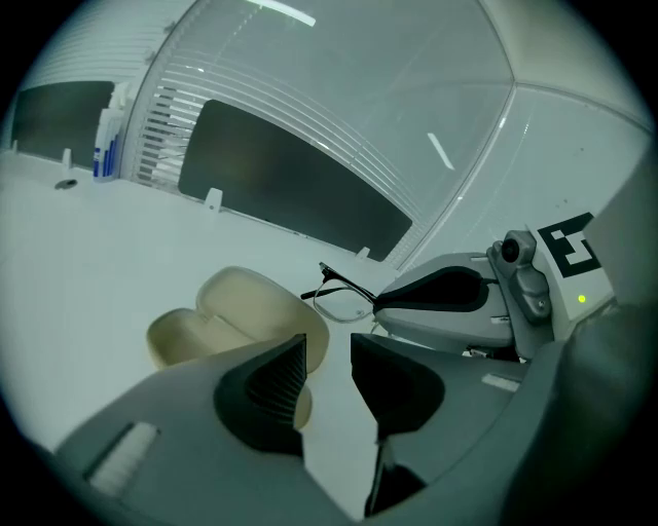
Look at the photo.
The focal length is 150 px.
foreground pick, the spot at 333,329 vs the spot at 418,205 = The spot at 333,329.
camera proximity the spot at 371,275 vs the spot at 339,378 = The spot at 339,378.
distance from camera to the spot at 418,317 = 4 in.
